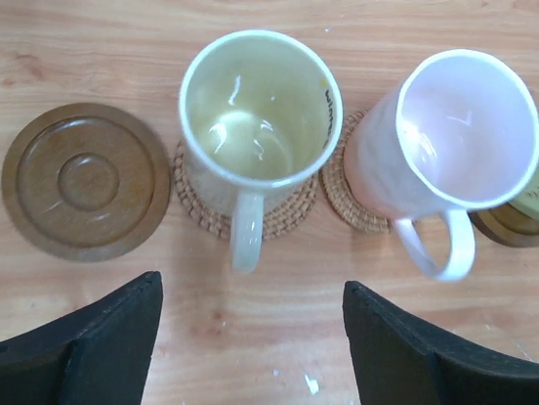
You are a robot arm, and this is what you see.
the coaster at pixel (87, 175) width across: 110 mm.
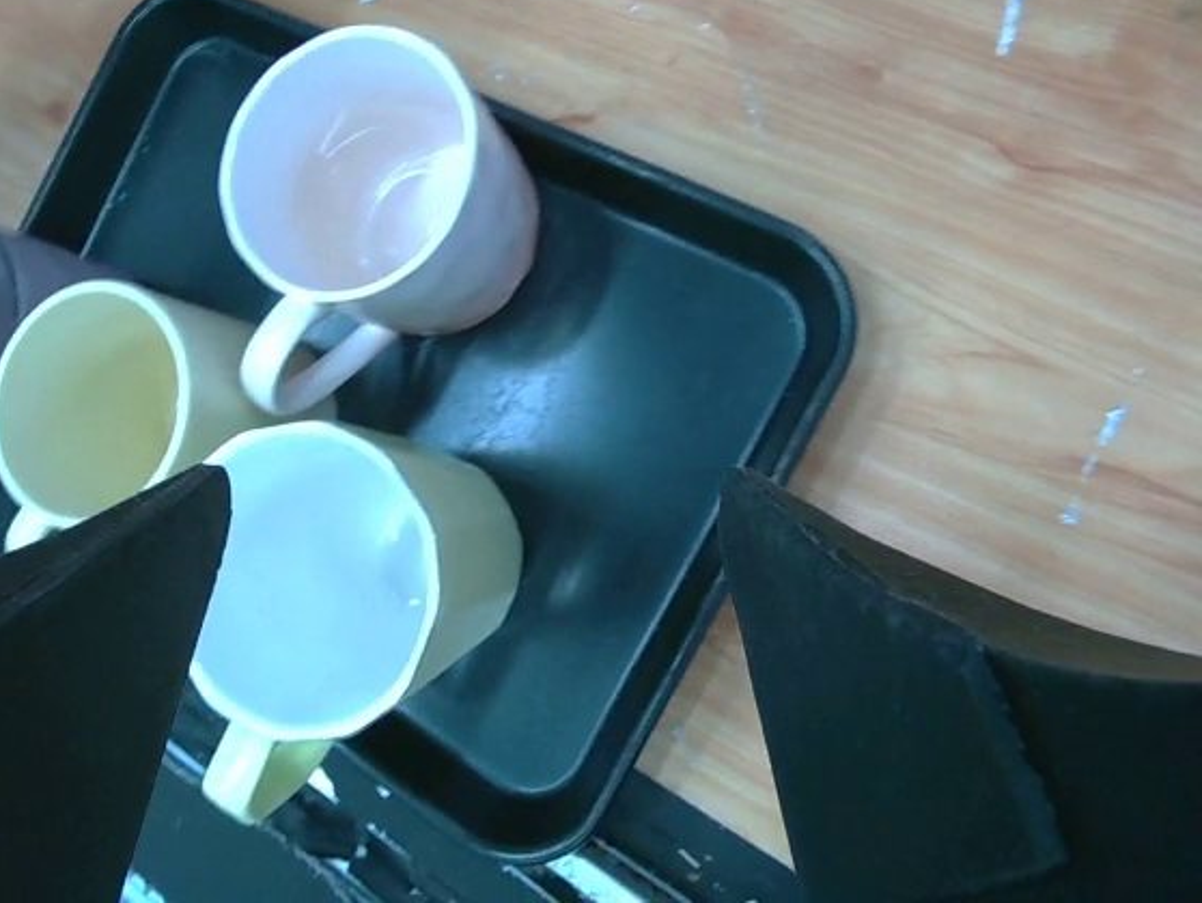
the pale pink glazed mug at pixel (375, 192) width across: 90 mm.
